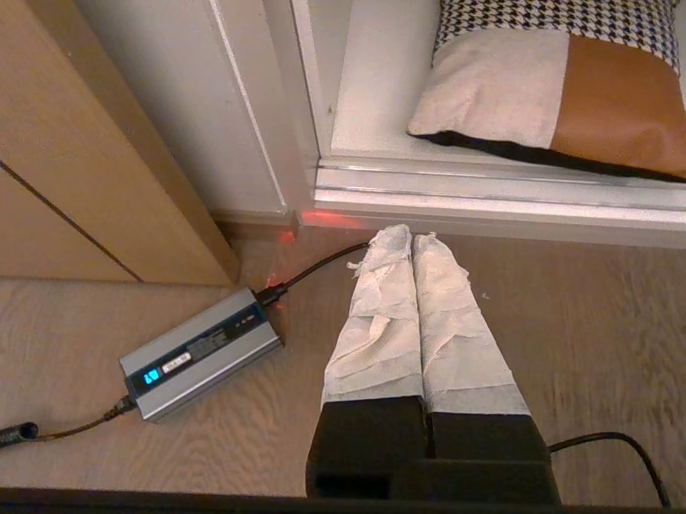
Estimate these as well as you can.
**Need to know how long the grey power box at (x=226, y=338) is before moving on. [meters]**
Approximately 0.210 meters.

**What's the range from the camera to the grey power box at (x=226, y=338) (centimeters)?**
Maybe 67.1 centimeters.

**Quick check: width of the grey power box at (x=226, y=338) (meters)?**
I'd put it at 0.103 meters.

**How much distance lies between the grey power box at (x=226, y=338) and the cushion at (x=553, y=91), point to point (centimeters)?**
approx 58.8 centimeters

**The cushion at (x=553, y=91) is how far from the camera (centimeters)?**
It's 66.0 centimeters away.

